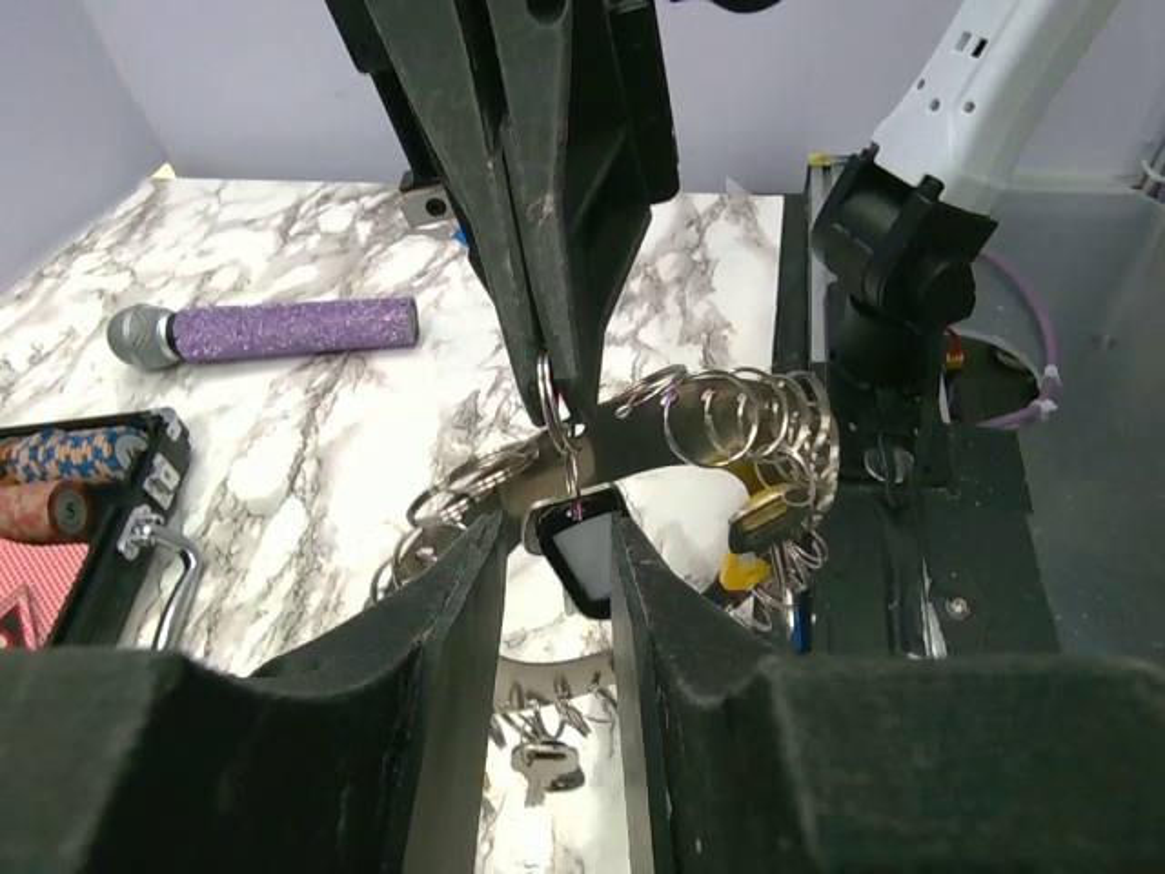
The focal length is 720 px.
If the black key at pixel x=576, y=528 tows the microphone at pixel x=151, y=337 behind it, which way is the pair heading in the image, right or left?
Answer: Right
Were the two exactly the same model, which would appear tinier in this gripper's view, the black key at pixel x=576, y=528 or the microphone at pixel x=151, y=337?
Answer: The microphone
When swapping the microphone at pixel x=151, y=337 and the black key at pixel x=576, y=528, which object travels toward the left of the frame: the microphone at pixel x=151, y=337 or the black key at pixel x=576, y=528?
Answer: The black key
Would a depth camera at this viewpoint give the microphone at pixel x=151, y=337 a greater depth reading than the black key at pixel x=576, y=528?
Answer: Yes
